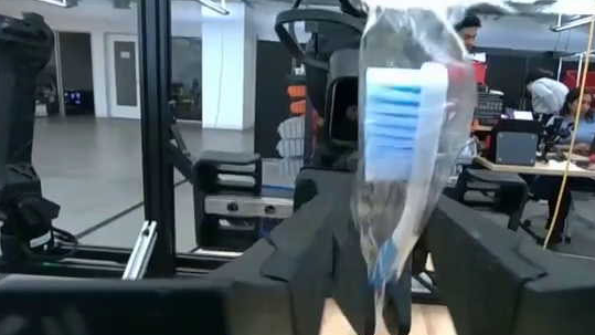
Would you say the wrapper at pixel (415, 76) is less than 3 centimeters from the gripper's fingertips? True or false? False.
